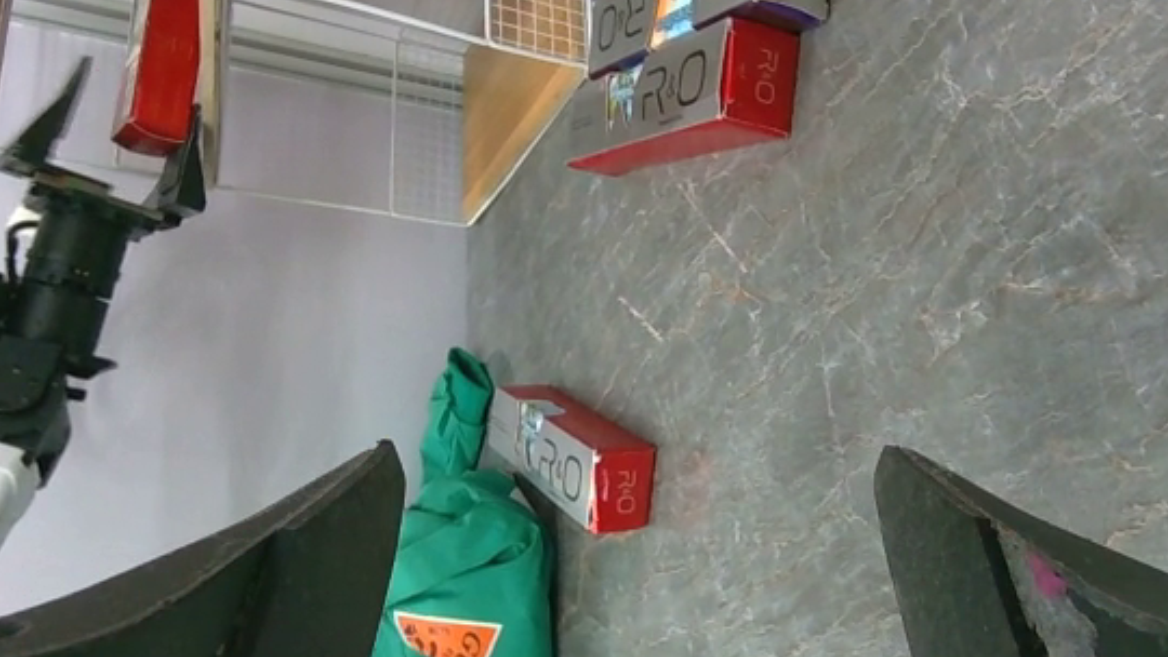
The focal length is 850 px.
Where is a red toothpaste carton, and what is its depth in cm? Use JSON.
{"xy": [708, 94], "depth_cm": 38.9}
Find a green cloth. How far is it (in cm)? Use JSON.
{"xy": [472, 562], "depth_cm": 58.4}
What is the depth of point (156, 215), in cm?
61.1
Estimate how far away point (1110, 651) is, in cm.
7.6
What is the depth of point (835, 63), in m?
0.38
